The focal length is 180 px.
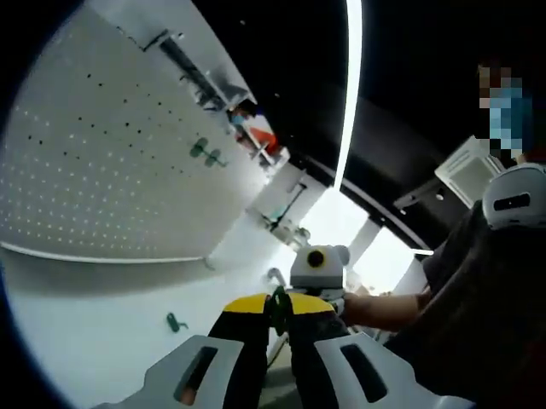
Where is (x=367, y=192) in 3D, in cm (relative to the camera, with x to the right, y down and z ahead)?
(251.3, -44.9, 452.9)

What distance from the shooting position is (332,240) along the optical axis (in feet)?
17.235

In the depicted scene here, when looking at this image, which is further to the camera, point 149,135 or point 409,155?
point 409,155

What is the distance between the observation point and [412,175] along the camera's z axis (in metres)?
2.566

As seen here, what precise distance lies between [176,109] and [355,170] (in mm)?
4339

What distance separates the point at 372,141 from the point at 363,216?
319.5 cm

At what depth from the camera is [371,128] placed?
2306 mm

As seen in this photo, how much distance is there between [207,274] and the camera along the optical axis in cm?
53.8

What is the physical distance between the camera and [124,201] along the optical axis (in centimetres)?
23.9

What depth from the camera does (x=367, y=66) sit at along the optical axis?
1310 millimetres

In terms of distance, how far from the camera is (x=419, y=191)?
2681mm

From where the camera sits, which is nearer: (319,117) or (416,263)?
(319,117)

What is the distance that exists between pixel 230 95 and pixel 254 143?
1280mm

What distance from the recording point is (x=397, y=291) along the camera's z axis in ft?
14.965

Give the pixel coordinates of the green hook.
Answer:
(278, 304)

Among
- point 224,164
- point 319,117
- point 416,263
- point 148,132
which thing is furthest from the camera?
point 416,263

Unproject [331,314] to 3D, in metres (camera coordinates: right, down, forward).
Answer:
(0.025, 0.048, 0.069)

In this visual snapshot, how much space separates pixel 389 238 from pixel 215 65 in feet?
20.597
